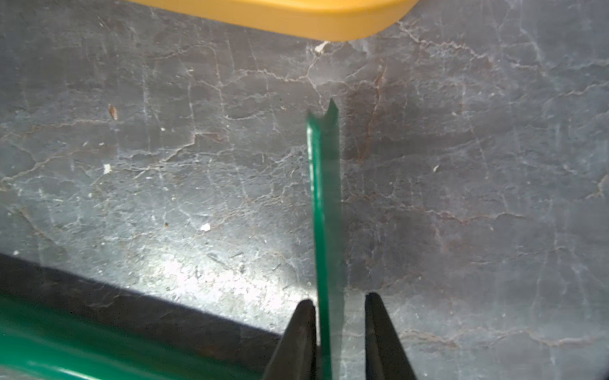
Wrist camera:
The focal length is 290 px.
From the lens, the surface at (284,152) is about 135 millimeters away.
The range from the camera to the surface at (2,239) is 159 millimeters.
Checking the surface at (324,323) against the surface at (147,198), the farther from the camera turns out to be the surface at (147,198).
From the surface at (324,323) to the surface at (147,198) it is 100 millimeters.
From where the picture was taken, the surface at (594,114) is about 114 millimeters away.
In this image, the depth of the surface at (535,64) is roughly 114 millimeters.
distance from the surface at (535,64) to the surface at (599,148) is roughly 46 millimeters
